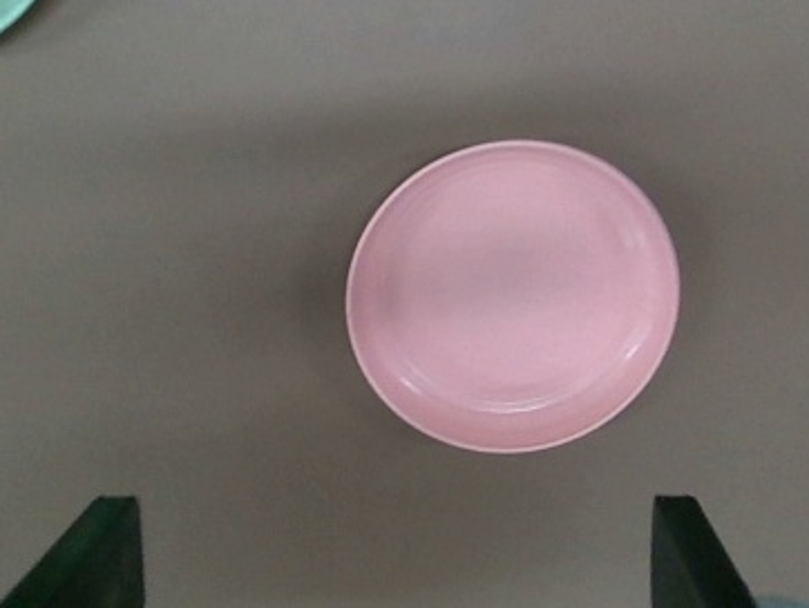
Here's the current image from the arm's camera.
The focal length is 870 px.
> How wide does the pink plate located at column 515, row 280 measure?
approx. 198 millimeters
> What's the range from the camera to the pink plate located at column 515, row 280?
approx. 533 millimeters
